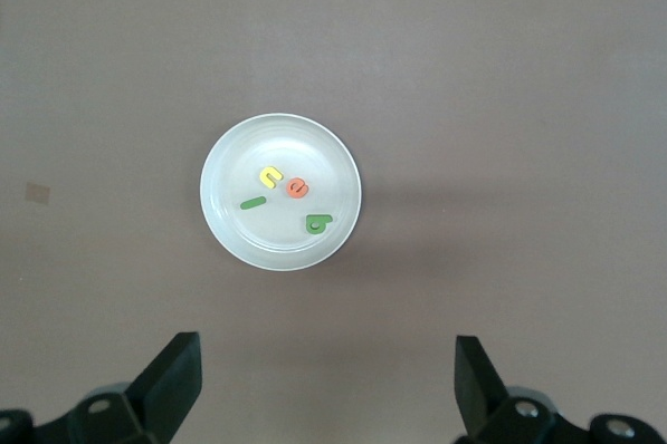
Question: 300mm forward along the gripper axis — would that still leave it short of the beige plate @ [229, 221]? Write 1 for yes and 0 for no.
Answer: 1

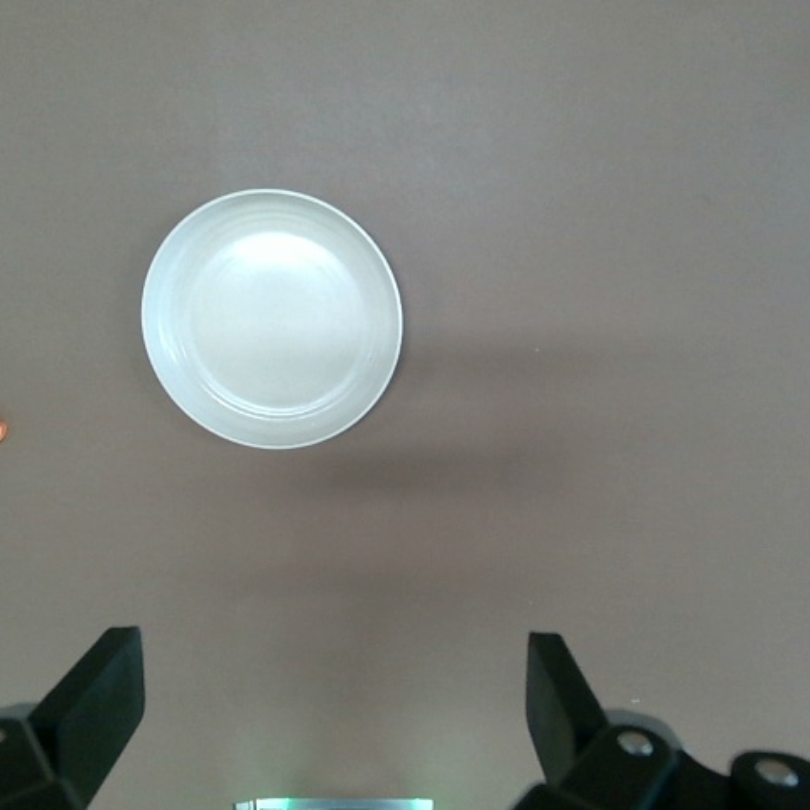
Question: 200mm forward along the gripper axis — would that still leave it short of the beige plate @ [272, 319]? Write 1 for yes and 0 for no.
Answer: 1

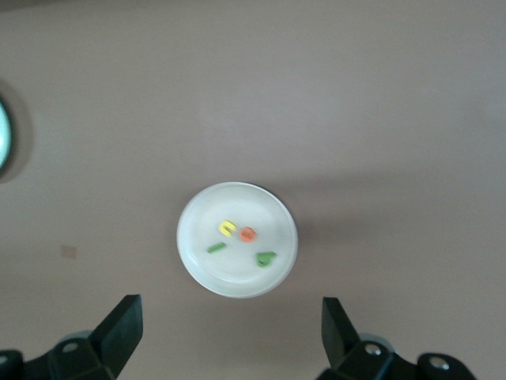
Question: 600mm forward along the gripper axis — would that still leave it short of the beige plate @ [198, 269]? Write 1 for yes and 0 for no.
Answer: 0

